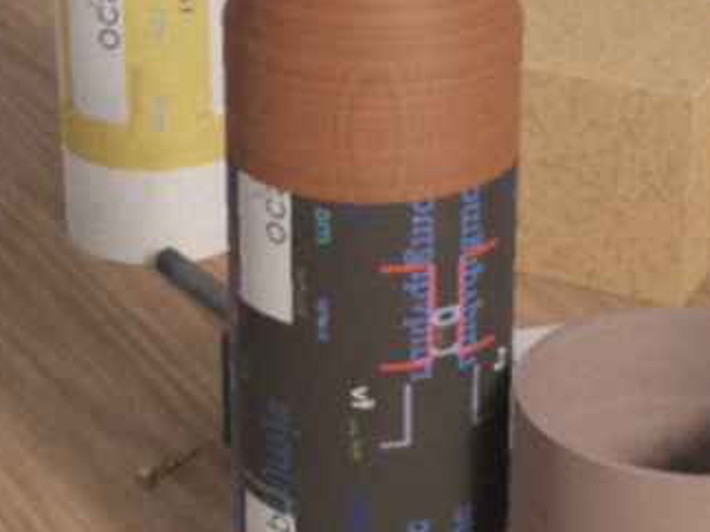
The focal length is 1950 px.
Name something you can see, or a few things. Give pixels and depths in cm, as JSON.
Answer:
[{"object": "bottle", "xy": [372, 187], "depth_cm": 47.0}]

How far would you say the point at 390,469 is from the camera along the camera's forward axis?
19.87 inches

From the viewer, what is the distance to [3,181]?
0.853 m

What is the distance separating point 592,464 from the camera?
1.542 feet

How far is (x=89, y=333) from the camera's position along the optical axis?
730 mm

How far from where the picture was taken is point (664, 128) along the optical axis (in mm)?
715
